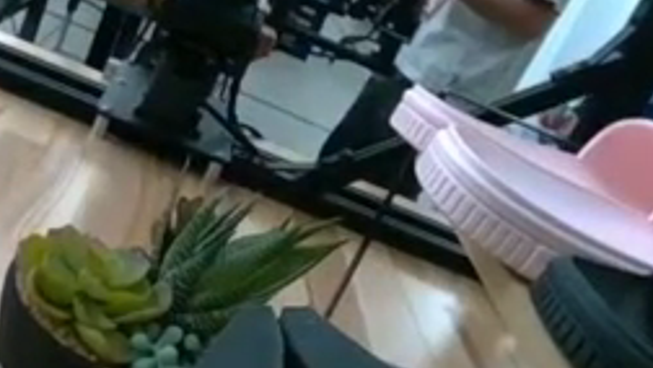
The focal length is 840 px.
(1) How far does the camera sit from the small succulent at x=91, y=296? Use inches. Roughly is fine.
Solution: Depth: 13 inches.
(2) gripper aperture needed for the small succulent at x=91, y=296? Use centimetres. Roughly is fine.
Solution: 6 centimetres, roughly.
